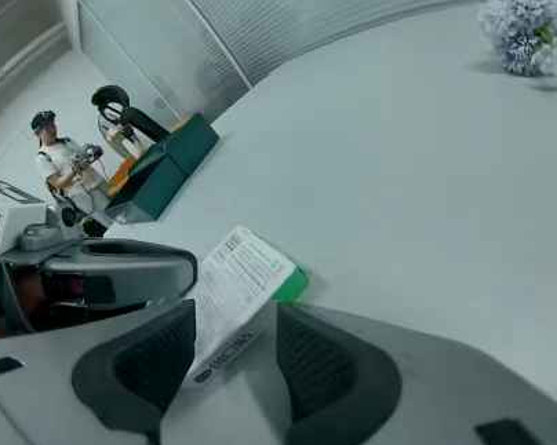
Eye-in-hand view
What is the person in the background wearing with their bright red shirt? The shirt is white, not red; they also wear a dark cap.
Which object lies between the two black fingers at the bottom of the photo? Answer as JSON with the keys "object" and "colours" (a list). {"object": "small printed box", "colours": ["white", "green"]}
What's the 3D distance the green box at 173,164 to the carton at 235,292? No need to be exact. Don't use digits. thirty-four centimetres
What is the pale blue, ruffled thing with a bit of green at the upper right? A bunch of flowers
For this image, determine the depth of the point at 37,194. No need to be exact. Don't use digits. one hundred eighty centimetres
Is it the point at 357,211 or the carton at 235,292 that's closer to the camera? the carton at 235,292
In terms of depth, which comes first from the camera: the green box at 173,164 or the point at 97,119? the green box at 173,164
